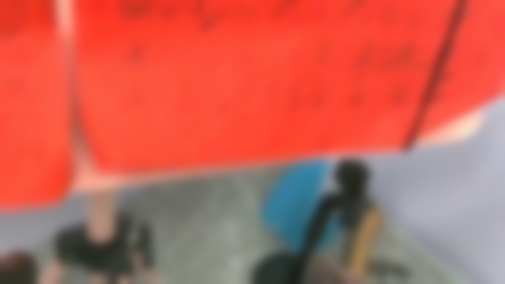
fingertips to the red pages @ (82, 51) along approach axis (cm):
9
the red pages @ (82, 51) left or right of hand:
left
